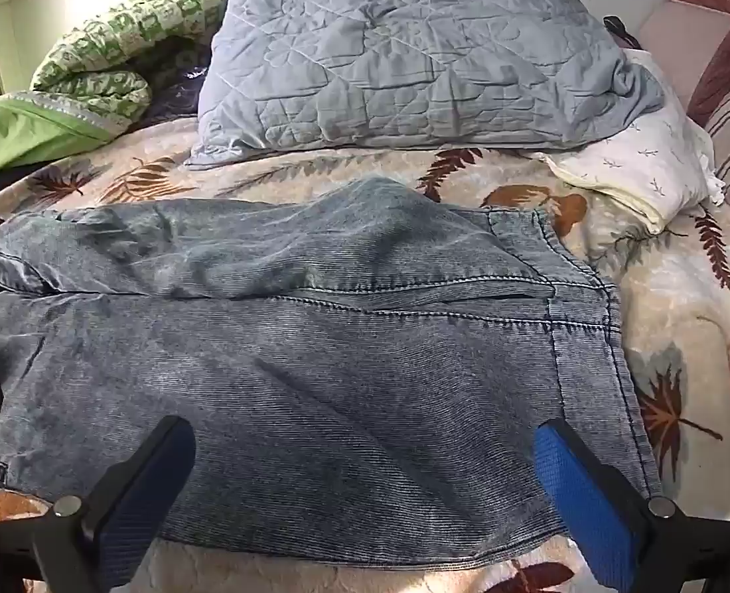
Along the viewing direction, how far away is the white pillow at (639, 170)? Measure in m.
The white pillow at (639, 170) sits about 0.384 metres away.

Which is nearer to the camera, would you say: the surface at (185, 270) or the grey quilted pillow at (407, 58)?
The surface at (185, 270), I think.

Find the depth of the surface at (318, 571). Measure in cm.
The surface at (318, 571) sits about 15.5 centimetres away.

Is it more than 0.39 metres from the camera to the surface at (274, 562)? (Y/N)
N.

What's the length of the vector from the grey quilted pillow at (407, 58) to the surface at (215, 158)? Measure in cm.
Just about 28.0 centimetres.

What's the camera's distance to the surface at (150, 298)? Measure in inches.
The camera is 10.9 inches from the surface at (150, 298).

